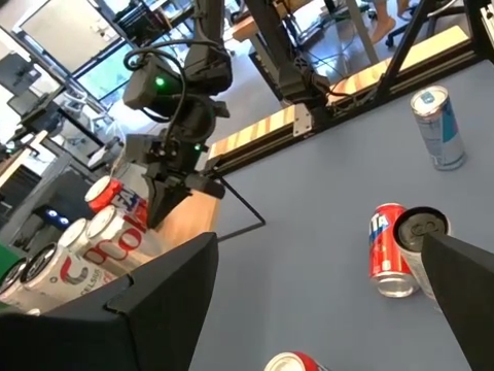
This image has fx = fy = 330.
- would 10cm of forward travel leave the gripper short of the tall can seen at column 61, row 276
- yes
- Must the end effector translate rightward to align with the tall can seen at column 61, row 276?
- no
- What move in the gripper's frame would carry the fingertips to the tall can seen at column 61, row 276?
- left 27.5cm, down 17.1cm, forward 22.7cm
